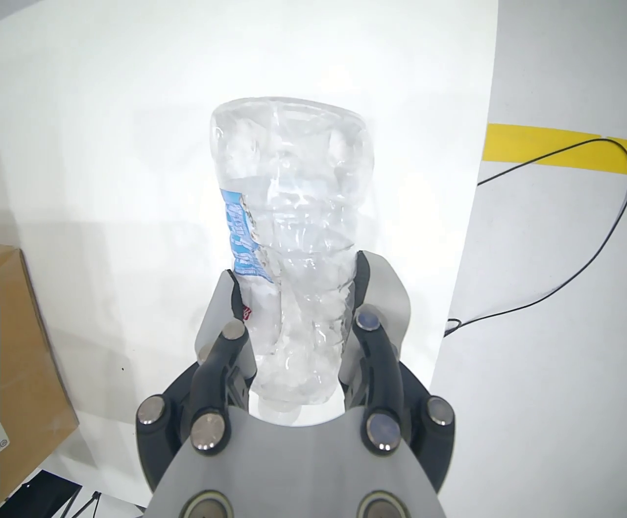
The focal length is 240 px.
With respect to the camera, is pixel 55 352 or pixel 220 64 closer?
pixel 220 64

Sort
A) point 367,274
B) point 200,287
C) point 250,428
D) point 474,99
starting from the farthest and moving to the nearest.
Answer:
point 200,287 > point 474,99 > point 367,274 > point 250,428

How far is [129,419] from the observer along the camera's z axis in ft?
0.824

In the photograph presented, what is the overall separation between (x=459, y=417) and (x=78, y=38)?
1.216m

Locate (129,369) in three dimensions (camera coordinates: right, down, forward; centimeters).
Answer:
(-17.2, 10.6, 22.5)

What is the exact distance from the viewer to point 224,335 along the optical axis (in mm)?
83

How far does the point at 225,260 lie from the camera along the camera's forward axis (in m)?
0.176

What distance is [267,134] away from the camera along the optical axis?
0.305 feet

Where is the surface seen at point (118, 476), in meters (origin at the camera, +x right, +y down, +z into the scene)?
(-0.255, 0.294, 0.298)

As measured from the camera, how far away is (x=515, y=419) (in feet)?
2.623

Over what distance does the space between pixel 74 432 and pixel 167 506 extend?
39.6 centimetres

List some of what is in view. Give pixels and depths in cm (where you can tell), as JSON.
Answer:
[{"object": "yellow tape strip", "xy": [553, 146], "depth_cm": 57.4}, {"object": "clear crumpled plastic bottle", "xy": [289, 234]}, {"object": "black cable", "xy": [562, 288]}]

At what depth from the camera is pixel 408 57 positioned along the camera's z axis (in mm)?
125

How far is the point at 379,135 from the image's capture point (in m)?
0.139

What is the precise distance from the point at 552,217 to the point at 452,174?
2.553 ft

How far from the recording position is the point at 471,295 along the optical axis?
702mm

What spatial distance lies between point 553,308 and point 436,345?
84.7cm

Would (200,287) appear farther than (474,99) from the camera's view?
Yes
